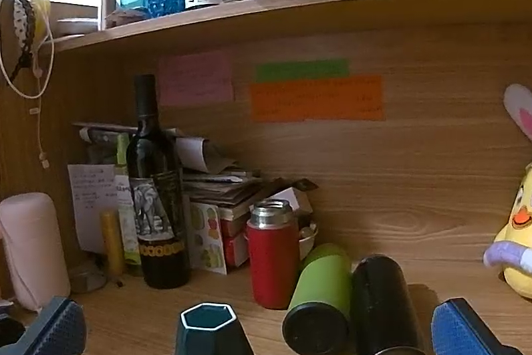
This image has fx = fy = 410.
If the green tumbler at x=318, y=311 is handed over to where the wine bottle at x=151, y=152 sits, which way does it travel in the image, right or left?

left

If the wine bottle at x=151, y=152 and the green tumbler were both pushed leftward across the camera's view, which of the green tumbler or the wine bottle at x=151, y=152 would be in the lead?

the wine bottle

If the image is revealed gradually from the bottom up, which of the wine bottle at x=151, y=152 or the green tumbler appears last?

the wine bottle

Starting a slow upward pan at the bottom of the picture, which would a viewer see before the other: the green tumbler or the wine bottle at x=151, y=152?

the green tumbler

